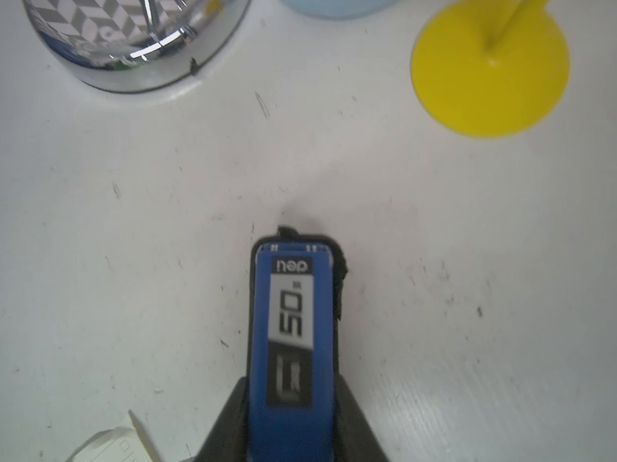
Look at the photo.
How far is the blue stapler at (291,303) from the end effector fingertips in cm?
~3.8 centimetres
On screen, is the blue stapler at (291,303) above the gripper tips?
yes
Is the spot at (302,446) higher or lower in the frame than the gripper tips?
lower
